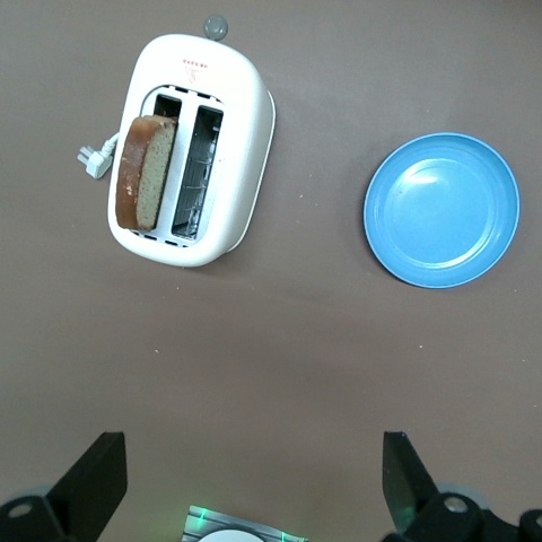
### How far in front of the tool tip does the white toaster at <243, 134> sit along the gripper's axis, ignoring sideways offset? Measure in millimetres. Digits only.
272

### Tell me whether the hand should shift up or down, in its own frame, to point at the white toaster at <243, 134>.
up

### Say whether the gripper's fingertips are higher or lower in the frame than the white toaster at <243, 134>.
lower

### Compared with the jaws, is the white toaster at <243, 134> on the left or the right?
left

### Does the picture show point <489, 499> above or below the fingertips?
below

